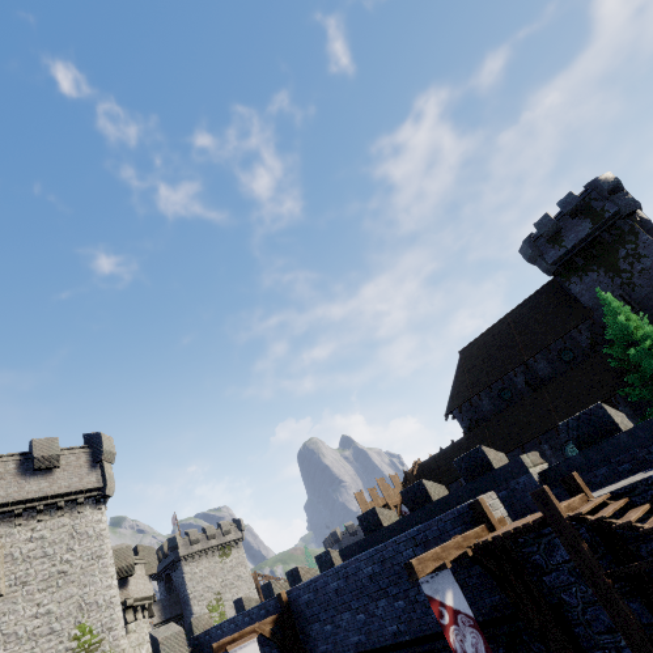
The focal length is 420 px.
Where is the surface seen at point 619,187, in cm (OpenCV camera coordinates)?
(2179, -1011, 3401)

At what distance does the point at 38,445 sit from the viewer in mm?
22593

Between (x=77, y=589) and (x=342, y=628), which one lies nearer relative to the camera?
(x=342, y=628)

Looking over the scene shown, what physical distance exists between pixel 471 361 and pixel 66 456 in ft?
119

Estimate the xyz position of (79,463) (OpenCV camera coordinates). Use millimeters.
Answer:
(-14975, 8386, 23691)

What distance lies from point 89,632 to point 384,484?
77.9 ft

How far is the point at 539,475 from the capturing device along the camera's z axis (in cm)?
1346

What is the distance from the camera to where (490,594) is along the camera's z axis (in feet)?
33.8

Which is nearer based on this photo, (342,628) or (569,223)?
(342,628)

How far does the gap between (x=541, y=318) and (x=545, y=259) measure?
16.9ft

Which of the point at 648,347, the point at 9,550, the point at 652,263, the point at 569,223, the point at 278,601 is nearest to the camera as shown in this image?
the point at 278,601

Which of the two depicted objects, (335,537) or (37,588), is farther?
(335,537)

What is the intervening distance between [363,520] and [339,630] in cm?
543

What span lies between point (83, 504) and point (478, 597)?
866 inches

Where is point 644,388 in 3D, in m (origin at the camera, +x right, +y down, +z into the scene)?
(19.49, 4.00, 27.02)

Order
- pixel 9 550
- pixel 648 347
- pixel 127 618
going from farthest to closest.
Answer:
pixel 648 347 > pixel 127 618 > pixel 9 550

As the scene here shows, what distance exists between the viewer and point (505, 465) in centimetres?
1390

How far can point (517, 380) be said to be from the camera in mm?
37948

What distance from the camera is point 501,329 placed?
4195 centimetres

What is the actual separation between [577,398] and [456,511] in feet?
84.8

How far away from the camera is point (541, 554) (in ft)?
32.8

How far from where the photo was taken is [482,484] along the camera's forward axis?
47.2 feet

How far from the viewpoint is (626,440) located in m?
12.0
